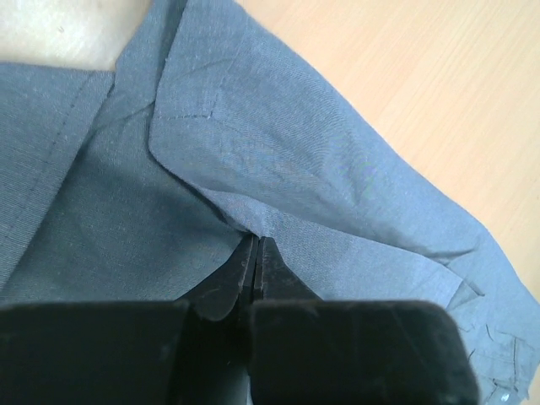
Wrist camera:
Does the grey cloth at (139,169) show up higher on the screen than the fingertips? Yes.
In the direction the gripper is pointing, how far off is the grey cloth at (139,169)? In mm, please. Approximately 14 mm.
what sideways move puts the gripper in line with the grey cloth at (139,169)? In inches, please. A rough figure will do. 2 in to the left.
